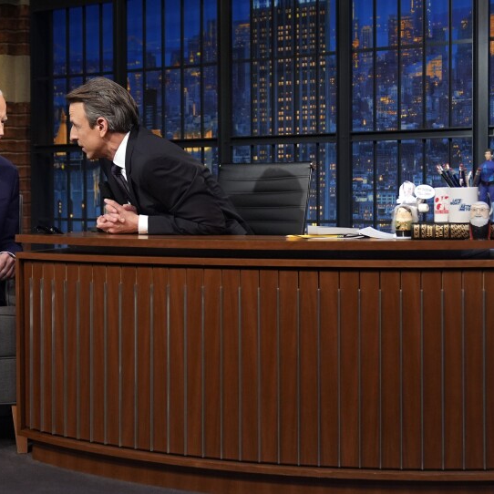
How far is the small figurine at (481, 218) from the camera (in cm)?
242.2
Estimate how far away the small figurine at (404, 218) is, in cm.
261.5
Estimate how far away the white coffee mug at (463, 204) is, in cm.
254.3
